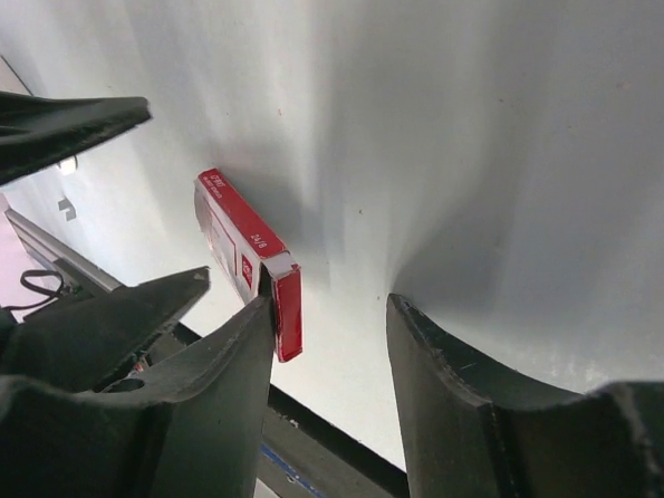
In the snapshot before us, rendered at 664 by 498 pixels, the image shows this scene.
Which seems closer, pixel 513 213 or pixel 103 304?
pixel 513 213

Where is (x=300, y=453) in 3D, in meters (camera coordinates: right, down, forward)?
(-0.020, 0.130, 0.275)

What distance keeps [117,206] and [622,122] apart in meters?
0.30

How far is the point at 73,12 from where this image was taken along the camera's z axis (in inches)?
8.70

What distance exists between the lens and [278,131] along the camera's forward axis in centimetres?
15.1

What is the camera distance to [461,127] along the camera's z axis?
0.10m

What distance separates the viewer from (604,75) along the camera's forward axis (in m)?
0.08

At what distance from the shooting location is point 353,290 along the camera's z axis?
0.536 feet

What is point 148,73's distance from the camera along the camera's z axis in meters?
0.19

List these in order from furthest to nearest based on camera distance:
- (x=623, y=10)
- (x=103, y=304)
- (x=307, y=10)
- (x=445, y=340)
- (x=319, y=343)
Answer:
(x=319, y=343)
(x=103, y=304)
(x=307, y=10)
(x=445, y=340)
(x=623, y=10)

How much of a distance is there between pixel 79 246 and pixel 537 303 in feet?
1.48

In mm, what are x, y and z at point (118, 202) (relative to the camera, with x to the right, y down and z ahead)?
(-146, -32, 298)

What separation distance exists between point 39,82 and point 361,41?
28.5 cm

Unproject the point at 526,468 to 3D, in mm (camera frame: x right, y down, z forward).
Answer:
(23, 25, 50)

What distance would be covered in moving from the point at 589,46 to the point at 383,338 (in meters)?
0.11

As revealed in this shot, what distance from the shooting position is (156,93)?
0.647 ft

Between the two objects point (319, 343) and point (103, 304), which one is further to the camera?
point (319, 343)

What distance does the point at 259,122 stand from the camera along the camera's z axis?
0.16m

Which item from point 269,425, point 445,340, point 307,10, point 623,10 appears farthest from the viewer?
point 269,425

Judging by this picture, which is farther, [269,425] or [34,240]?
[34,240]

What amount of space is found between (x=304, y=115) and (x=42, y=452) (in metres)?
0.12

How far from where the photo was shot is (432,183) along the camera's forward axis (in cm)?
11.8

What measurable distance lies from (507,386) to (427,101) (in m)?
0.07
